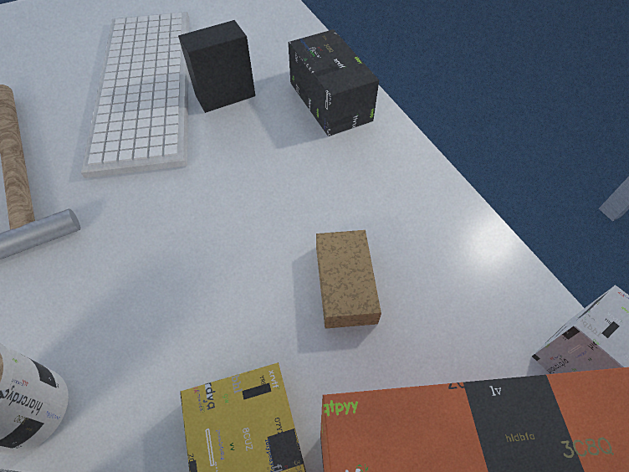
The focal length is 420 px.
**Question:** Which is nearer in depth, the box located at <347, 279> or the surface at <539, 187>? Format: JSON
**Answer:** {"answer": "box located at <347, 279>"}

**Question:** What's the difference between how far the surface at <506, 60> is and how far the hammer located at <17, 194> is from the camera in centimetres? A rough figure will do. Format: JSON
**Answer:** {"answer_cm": 169}

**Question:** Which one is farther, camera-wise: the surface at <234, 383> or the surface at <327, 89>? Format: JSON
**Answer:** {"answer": "surface at <327, 89>"}

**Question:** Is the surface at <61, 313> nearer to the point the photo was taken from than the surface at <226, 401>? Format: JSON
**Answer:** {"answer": false}

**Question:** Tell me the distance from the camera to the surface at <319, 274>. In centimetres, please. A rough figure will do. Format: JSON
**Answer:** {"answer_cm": 45}

